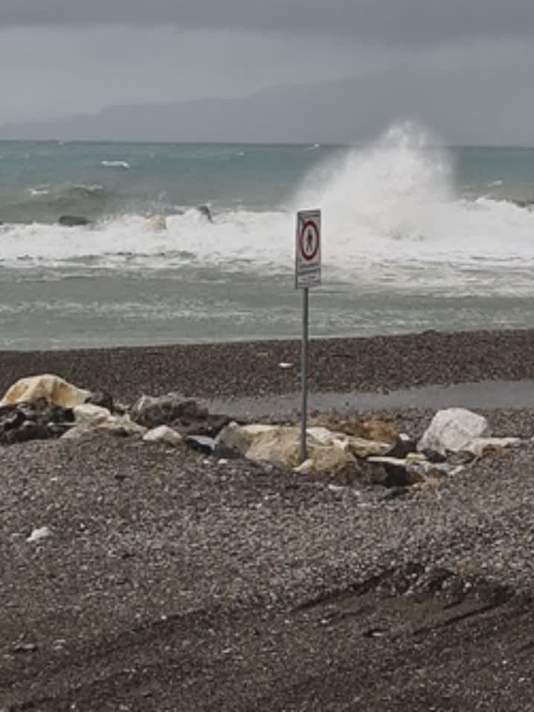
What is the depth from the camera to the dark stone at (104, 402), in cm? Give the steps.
Opposite edges: (89, 394), (128, 409)
True span across the view ≈ 35.2 cm
Span in the image = √((128 − 89)² + (409 − 394)²) = 42 px
Focal length ≈ 1400 px
Depth = focal length × true span ÷ span in the image = 1400 × 35.2 ÷ 42 = 1173.3 cm
